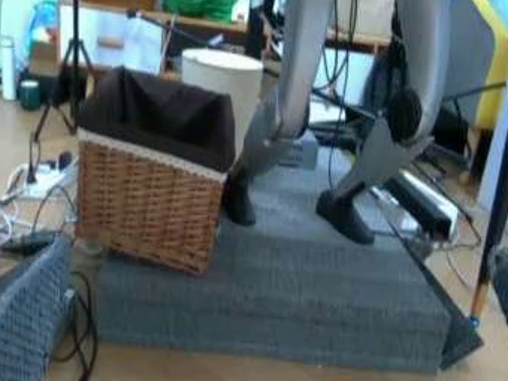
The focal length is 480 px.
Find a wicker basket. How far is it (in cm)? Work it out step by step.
Pixel: (150, 203)
Opposite edges: (79, 184), (215, 224)
Span in the image = sqrt((215 - 79)^2 + (224 - 184)^2) = 142 px
Physical span ≈ 28.4 cm
Depth = focal length * physical span / span in the image = 480 * 28.4 / 142 = 96.0 cm
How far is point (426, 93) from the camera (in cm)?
106.7
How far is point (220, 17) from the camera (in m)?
2.238
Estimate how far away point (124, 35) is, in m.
2.187
